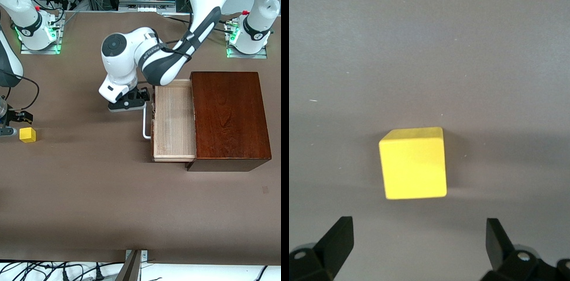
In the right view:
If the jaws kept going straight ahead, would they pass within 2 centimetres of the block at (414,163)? No
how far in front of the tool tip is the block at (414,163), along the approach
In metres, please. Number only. 0.015
